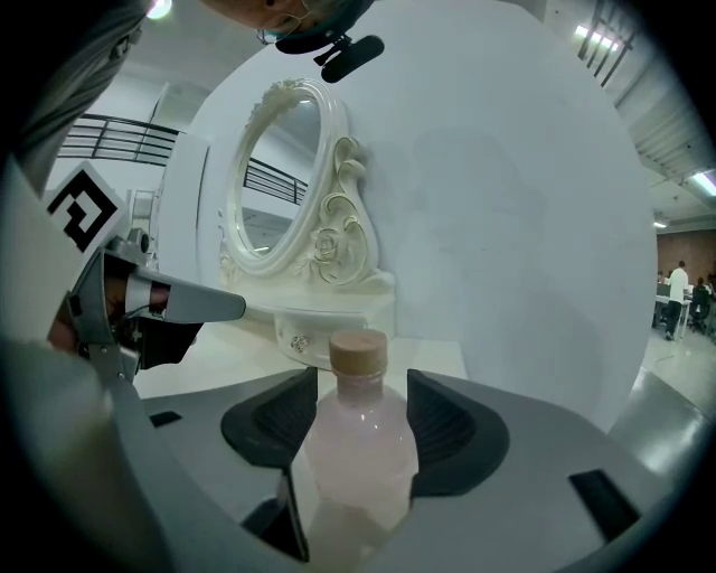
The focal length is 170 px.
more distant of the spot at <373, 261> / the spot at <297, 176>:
The spot at <297, 176>.
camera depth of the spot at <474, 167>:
0.232 meters.
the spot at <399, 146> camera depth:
0.281 meters.
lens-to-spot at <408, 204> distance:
0.291 meters.
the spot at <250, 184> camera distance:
0.531 meters.
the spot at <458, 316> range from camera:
0.272 meters.
